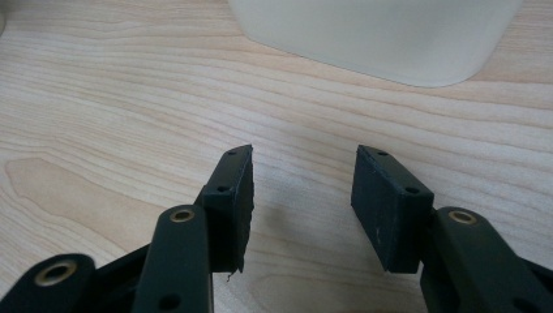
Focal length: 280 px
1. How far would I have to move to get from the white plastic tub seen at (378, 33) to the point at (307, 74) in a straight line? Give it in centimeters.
Around 4cm.
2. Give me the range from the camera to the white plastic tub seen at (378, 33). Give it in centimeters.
12cm from the camera.
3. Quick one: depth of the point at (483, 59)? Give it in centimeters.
Estimated at 12cm.
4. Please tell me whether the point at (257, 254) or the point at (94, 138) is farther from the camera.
That would be the point at (94, 138).
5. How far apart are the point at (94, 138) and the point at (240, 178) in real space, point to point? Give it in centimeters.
Estimated: 13cm.
